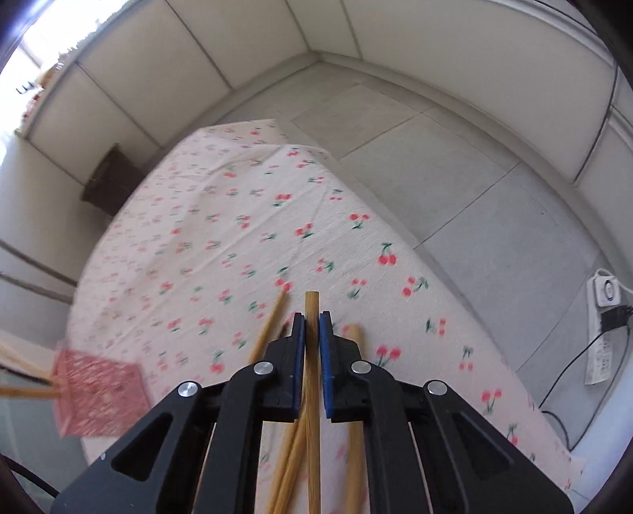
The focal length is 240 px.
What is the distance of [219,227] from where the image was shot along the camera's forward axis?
0.224m

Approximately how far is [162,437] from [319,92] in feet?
3.186

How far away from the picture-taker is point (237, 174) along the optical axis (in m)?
0.250

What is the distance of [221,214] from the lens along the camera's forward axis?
0.231 m

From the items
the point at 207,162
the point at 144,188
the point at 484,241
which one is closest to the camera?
the point at 207,162

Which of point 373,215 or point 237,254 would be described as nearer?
point 373,215

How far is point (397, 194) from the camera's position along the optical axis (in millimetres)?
471

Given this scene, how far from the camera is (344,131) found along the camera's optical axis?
0.602 meters

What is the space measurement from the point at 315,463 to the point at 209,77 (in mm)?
1152

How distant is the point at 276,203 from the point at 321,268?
7.9cm

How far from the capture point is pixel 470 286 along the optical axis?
35.4 cm

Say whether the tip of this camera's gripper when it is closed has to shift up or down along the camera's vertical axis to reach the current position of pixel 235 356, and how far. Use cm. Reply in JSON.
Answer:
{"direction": "down", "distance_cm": 3.5}

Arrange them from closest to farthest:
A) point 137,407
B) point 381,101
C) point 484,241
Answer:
point 137,407
point 484,241
point 381,101

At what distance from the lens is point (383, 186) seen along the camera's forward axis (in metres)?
0.491

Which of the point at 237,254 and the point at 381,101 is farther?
the point at 381,101

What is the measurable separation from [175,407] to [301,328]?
0.216ft

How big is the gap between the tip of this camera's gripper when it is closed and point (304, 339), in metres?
0.028

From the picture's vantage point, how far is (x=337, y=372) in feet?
0.256

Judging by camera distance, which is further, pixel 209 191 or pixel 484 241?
pixel 484 241

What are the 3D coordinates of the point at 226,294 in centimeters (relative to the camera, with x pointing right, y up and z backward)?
(-7.1, -2.8, -19.2)

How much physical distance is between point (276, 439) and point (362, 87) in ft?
3.018

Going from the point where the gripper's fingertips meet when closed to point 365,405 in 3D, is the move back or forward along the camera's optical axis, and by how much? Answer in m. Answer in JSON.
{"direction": "back", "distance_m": 0.064}

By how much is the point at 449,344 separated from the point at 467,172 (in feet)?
1.538

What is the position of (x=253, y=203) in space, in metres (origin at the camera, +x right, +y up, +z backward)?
(-0.056, 0.055, -0.223)

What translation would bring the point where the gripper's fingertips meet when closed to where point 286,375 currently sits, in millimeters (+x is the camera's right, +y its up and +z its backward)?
(-10, -4, 50)

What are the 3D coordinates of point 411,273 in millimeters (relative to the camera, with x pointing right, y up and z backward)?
(64, -8, -147)

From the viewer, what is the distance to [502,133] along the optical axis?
38.8 cm
